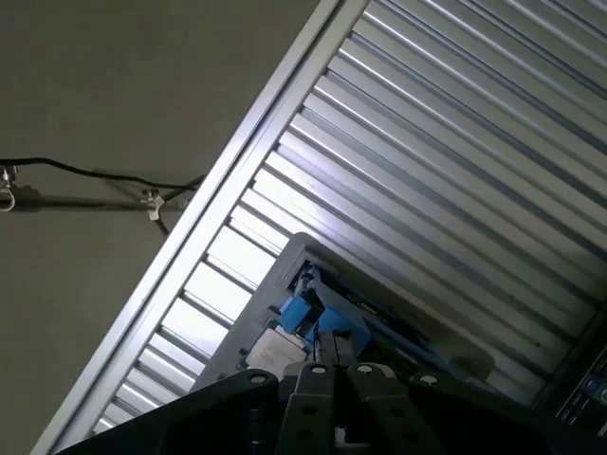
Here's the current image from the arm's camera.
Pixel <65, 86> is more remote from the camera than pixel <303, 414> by 105 cm.
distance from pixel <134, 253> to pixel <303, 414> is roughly 119 cm
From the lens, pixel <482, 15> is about 33 cm away.
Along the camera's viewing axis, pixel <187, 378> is 34 cm out.
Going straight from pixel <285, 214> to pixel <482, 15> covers 25 cm.
